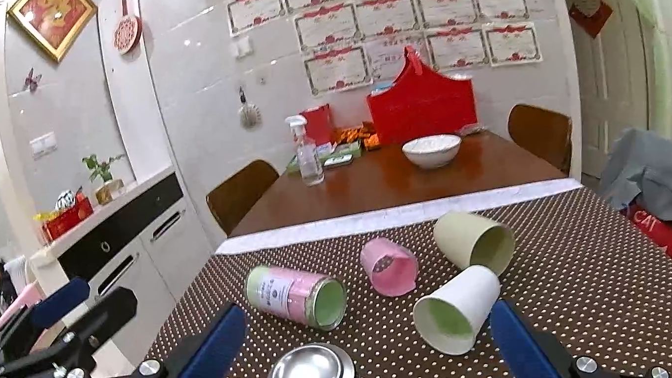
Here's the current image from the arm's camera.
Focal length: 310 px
The white bowl at pixel (430,153) stays put while the pink cup at pixel (389,264) is moved to it. Is that move closer to the camera or farther from the camera? farther
Would the pink cup at pixel (389,264) be narrow enough to fit between fingers spread 10 centimetres apart? yes
Could you work out how the beige cup at pixel (469,240) must move to reach the pink cup at pixel (389,264), in terms of the camera's left/right, up/down and forward/back? Report lengths in cm. left 9.4, then down 3.6, then forward 4.7
With the beige cup at pixel (469,240) as the fixed target, is the white bowl at pixel (430,153) moved down or up in the image? down
